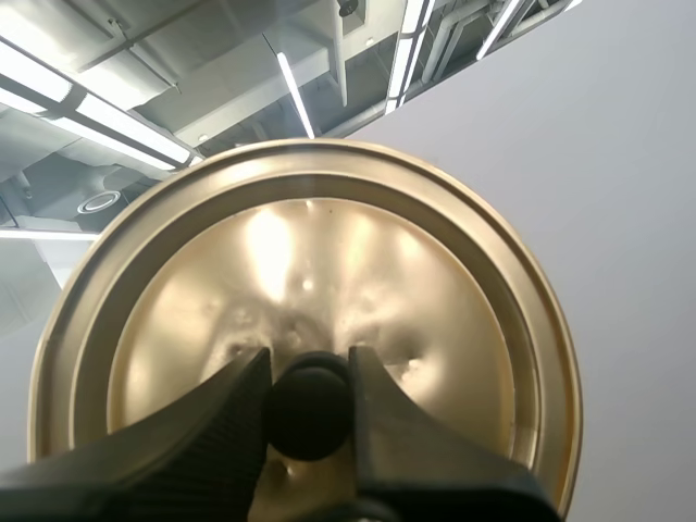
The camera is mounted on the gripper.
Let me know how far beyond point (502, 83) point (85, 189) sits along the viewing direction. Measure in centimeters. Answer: 282.9 centimeters.
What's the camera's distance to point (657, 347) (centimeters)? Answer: 39.6 centimeters.
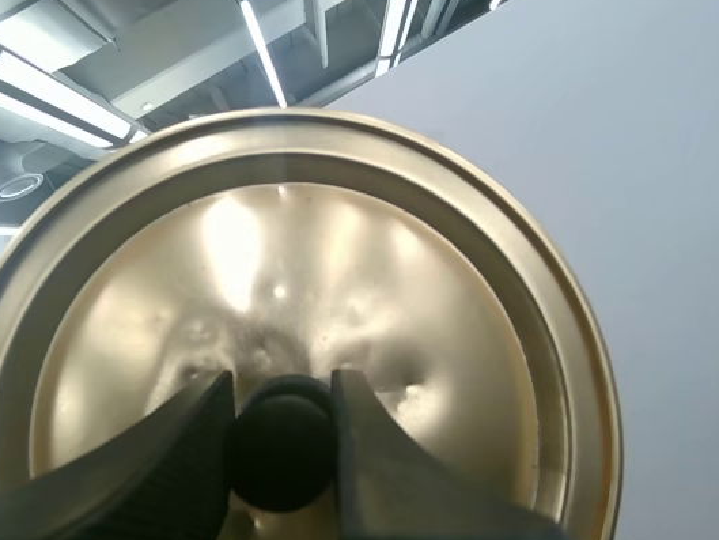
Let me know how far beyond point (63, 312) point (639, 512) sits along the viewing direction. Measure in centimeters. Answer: 27.6 centimeters.
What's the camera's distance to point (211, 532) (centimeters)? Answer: 10.7 centimeters.
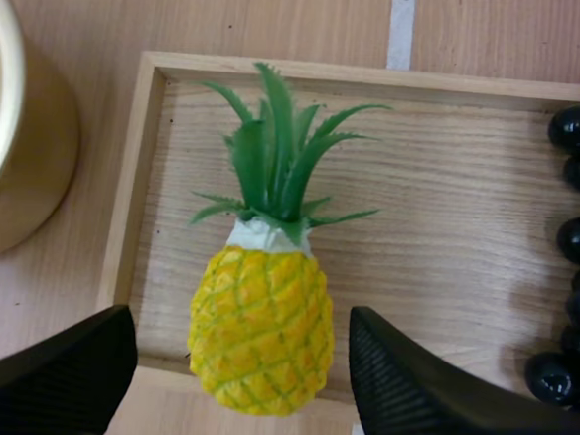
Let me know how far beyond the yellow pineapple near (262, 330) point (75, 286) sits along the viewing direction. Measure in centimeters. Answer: 7.6 centimeters.
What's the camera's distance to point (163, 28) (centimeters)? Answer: 21.9 centimeters.
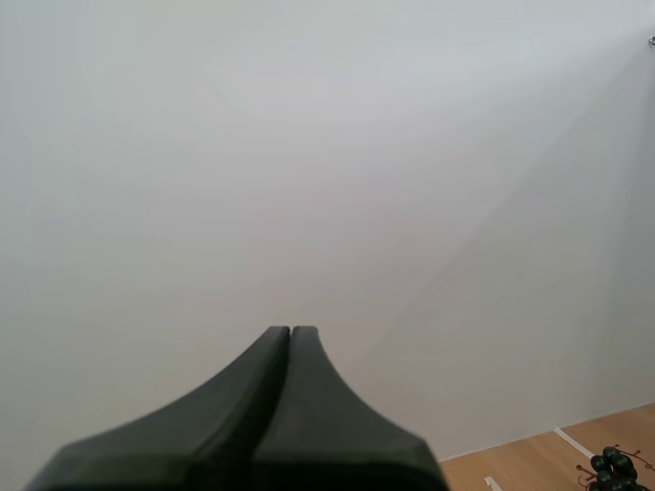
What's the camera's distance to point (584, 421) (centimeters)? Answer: 68.0 centimeters.
